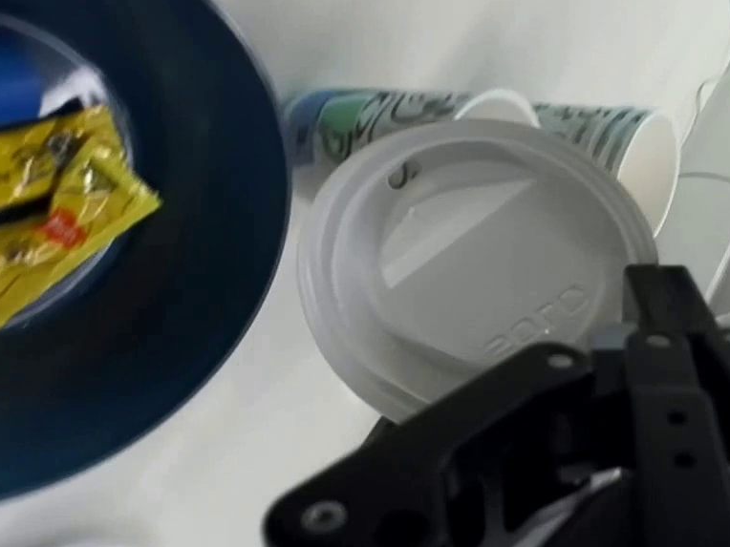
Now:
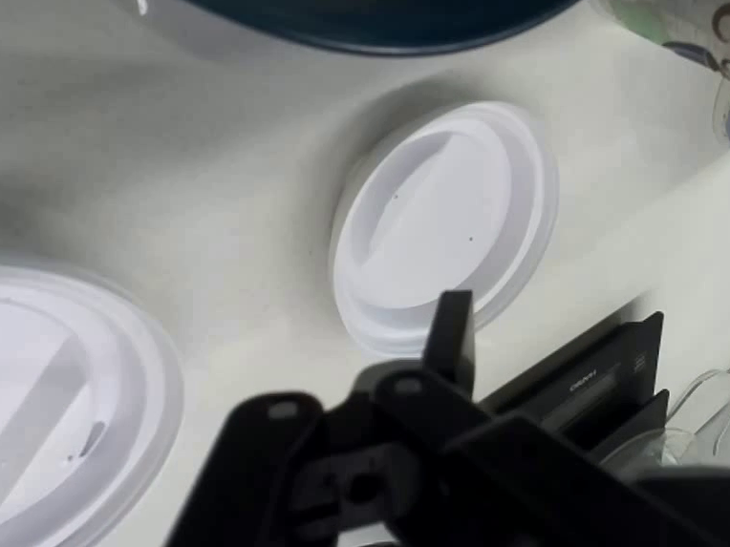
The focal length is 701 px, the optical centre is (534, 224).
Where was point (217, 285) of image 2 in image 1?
[154, 483]
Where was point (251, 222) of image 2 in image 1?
[155, 444]
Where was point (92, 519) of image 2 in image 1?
out of view
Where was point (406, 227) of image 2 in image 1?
[255, 384]
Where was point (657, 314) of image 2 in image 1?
hidden
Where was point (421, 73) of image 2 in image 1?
hidden
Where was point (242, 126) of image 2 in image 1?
hidden
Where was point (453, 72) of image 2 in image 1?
hidden
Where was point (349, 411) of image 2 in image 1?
on the gripper
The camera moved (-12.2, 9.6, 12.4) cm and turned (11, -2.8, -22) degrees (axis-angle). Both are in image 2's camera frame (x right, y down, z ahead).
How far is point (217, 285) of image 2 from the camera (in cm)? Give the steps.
In image 1: (154, 483)
Lens distortion: small
With the camera's turn undone = (154, 483) rotated by (-11, 2.8, 22) degrees = (74, 466)
Parallax in y = 466 - 285 = 181 px
Pixels from centre = 466 - 224 = 242 px
Depth = (focal length · move down - pixels from centre · move ahead) / parallax = (701 · 9.6 - 242 · 12.4) / 181 = (6729.6 - 3000.8) / 181 = 3728.8 / 181 = 20.6 cm
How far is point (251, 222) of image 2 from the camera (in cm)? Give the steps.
In image 1: (155, 444)
Lens distortion: small
With the camera's turn undone = (155, 444) rotated by (-11, 2.8, 22) degrees = (95, 428)
Parallax in y = 428 - 222 = 206 px
Pixels from centre = 428 - 224 = 204 px
Depth = (focal length · move down - pixels from centre · move ahead) / parallax = (701 · 9.6 - 204 · 12.4) / 206 = (6729.6 - 2529.6) / 206 = 4200 / 206 = 20.4 cm
